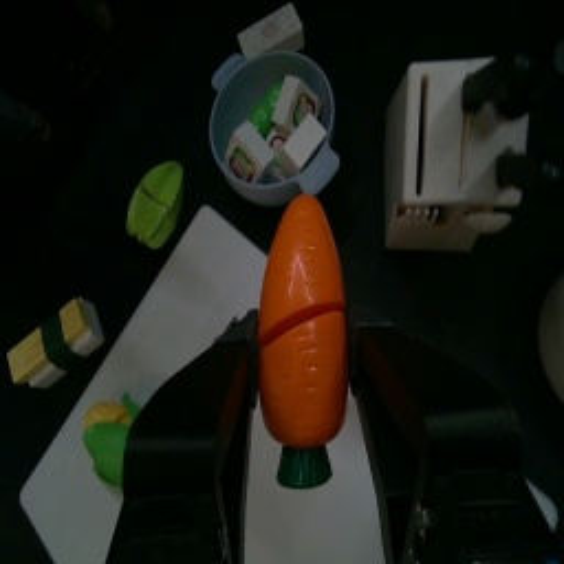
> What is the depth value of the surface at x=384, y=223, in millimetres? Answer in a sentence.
The surface at x=384, y=223 appears at a camera distance of 326 millimeters.
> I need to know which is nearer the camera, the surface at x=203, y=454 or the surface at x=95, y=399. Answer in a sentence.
In this photo, of the surface at x=203, y=454 and the surface at x=95, y=399, the one closer to the camera is the surface at x=203, y=454.
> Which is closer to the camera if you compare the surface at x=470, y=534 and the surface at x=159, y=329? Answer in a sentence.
From the camera's viewpoint, the closer of the surface at x=470, y=534 and the surface at x=159, y=329 is the surface at x=470, y=534.
